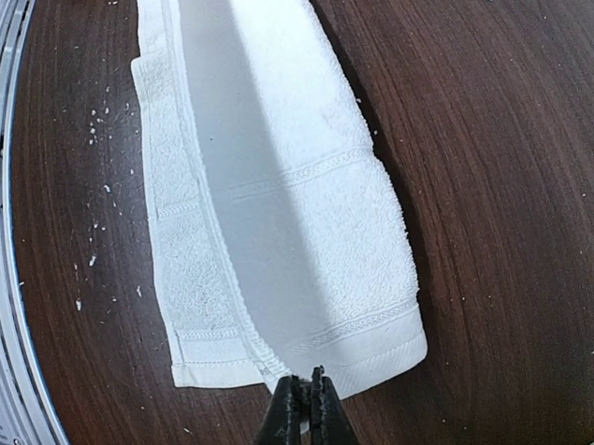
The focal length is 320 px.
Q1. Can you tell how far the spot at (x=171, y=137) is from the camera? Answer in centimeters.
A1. 17.3 centimeters

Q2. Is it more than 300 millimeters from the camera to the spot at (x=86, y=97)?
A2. no

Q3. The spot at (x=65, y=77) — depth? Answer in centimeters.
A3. 19.4 centimeters

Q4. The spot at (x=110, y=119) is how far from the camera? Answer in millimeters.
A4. 182 millimeters

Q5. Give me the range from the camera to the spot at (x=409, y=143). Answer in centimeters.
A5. 16.2 centimeters

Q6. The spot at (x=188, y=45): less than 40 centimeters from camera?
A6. yes

